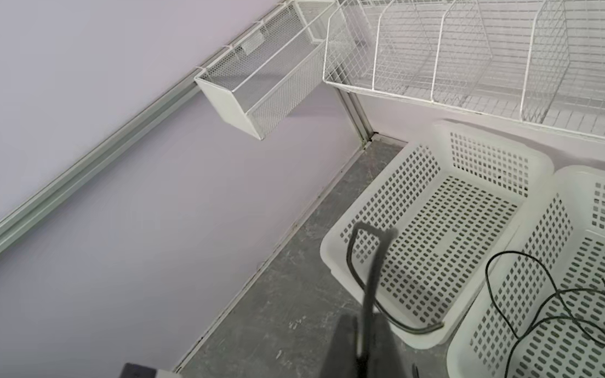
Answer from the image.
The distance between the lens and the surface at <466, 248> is 25 inches.
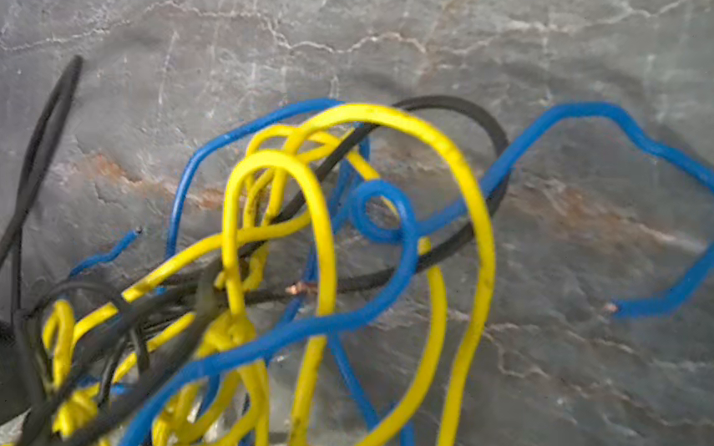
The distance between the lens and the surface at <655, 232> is 5 inches.
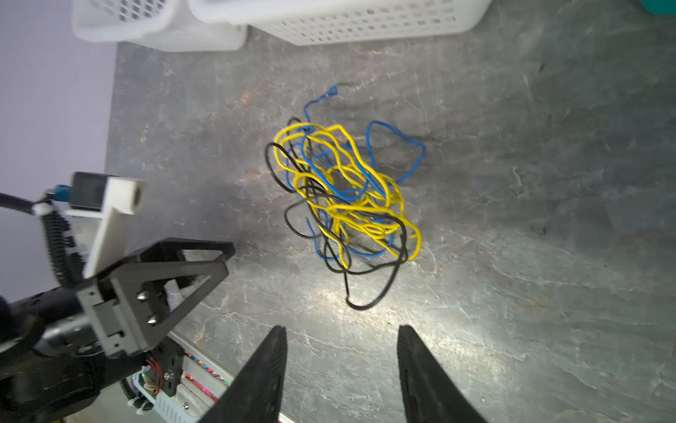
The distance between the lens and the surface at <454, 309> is 8 inches.
